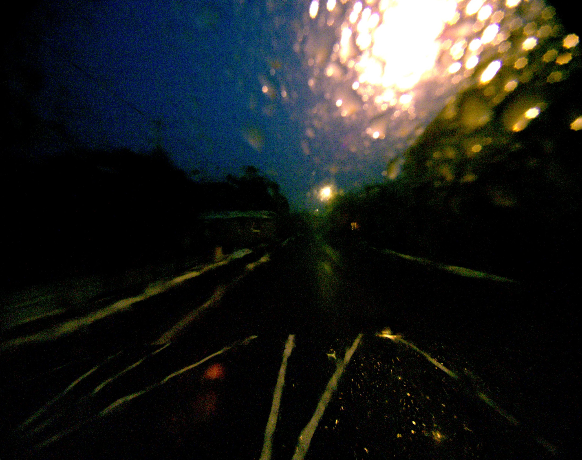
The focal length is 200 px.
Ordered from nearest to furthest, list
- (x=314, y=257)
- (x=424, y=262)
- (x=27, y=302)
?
1. (x=27, y=302)
2. (x=424, y=262)
3. (x=314, y=257)

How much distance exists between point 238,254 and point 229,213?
25.6 ft

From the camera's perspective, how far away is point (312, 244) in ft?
65.5

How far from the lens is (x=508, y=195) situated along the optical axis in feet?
26.4

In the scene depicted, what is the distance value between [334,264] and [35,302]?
28.3 feet

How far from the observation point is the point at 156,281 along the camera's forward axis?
18.5 feet

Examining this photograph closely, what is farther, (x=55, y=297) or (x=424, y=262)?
(x=424, y=262)

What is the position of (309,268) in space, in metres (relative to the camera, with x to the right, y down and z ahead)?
(0.73, 1.49, 8.54)

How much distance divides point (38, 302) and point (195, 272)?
11.4 ft

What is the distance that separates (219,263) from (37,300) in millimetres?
5280

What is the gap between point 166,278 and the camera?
5.91 m

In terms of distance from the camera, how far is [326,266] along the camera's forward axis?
881 cm

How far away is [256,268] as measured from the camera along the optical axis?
8.78m

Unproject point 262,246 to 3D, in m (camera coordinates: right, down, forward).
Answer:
(-2.83, 1.33, 19.71)

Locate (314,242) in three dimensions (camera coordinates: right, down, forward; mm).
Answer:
(2497, 1168, 23432)

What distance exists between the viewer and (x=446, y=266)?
7.82m

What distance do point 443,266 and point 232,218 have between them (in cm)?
1724

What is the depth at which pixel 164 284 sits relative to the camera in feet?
17.9

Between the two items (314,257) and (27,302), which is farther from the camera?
(314,257)

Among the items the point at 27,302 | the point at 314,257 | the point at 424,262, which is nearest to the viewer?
the point at 27,302

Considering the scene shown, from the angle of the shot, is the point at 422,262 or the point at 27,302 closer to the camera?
the point at 27,302

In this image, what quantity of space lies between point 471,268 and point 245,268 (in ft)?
27.7

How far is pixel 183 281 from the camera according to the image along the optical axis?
6.22m
